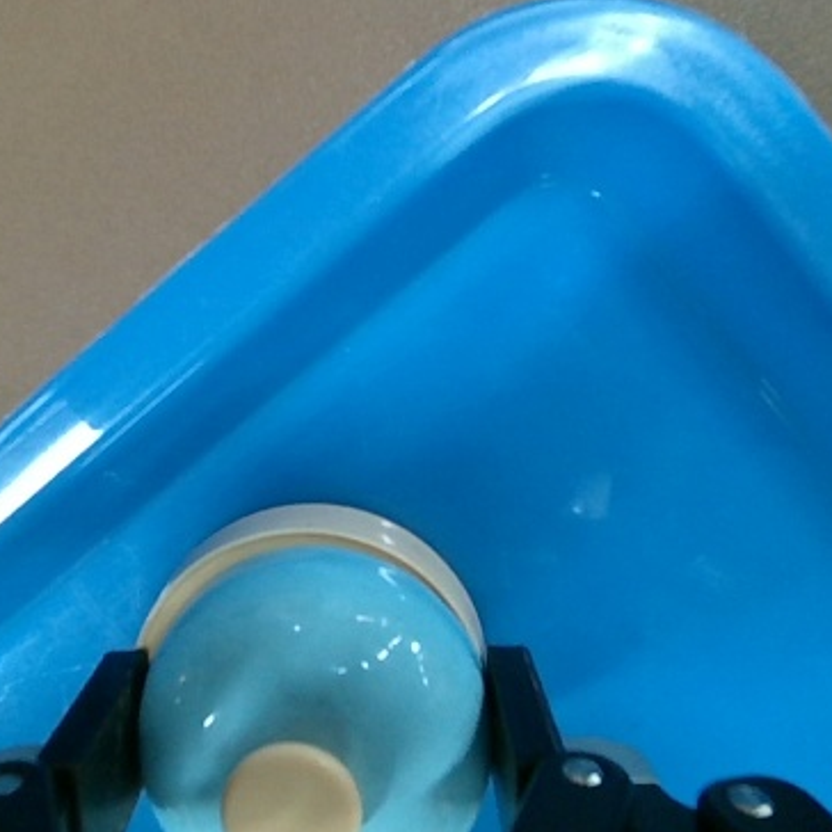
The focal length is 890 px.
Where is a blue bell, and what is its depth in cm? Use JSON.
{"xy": [307, 705], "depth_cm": 12.7}
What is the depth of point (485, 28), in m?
0.12
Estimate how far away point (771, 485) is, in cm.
15.8
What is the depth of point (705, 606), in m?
0.16
